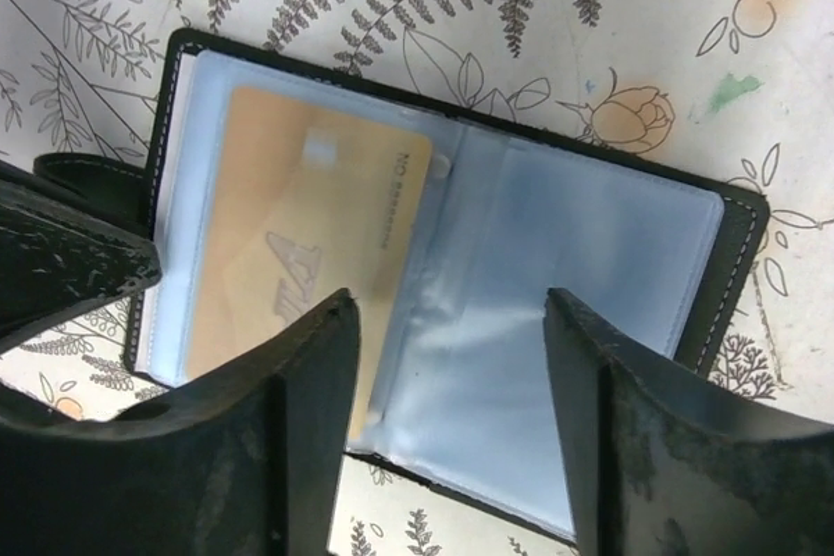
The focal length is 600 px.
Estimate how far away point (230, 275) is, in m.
0.163
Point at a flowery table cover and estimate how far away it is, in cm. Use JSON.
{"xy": [770, 35], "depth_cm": 13.7}
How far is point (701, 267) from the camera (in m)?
0.146
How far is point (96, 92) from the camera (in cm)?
17.0
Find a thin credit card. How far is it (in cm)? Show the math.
Position in the image: (324, 170)
Opposite edges: (206, 239), (397, 286)
Apparent size = √((397 − 206)² + (286 − 239)²) = 197 px
Real size ≈ 5.4 cm
Distance = focal length × real size / apparent size = 600 × 5.4 / 197 = 16.4 cm
